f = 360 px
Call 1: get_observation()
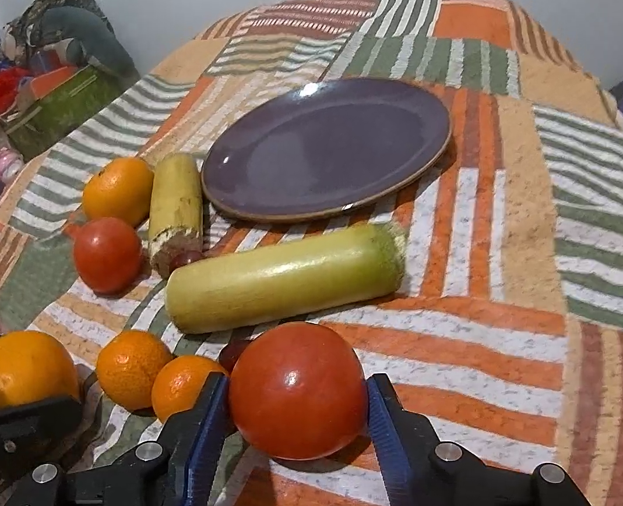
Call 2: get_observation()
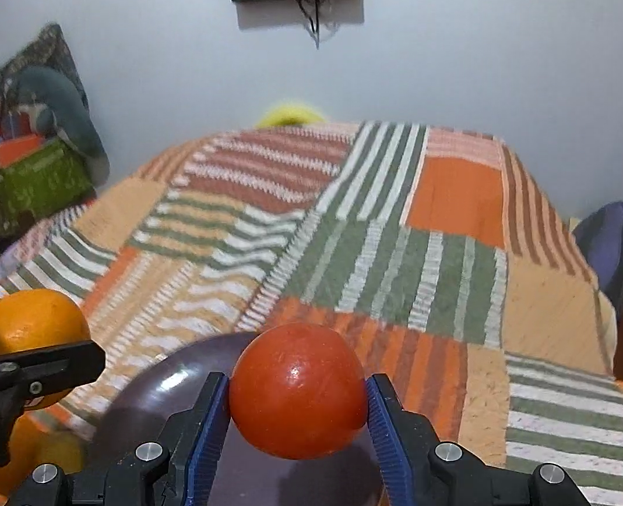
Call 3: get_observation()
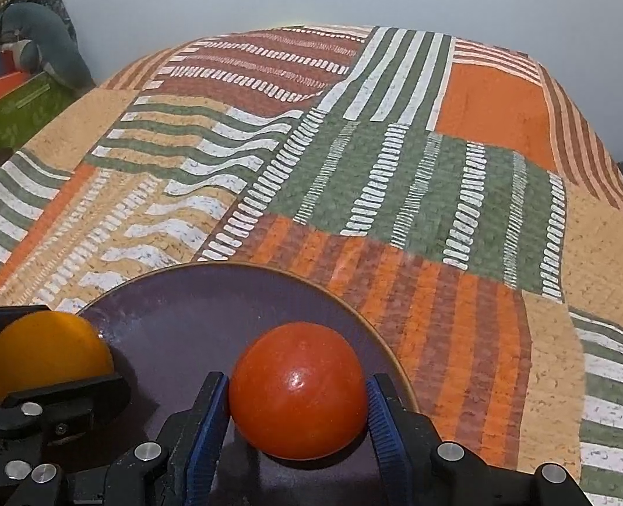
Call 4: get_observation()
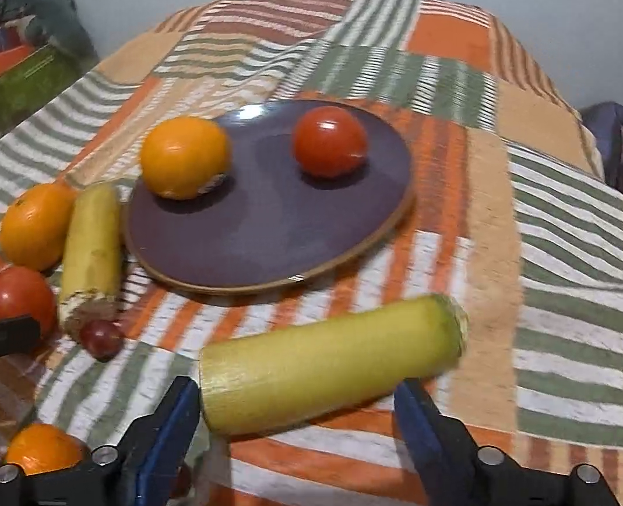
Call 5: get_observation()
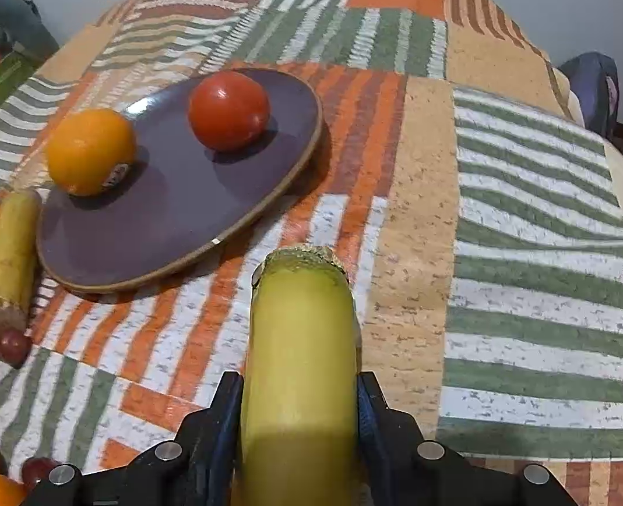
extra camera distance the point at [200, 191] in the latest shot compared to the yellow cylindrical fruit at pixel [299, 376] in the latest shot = 0.09 m
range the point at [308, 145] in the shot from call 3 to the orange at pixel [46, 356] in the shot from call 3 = 0.23 m
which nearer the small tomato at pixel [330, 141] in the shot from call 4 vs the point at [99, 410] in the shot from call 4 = The point at [99, 410] in the shot from call 4
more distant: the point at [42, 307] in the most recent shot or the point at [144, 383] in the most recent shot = The point at [42, 307] in the most recent shot
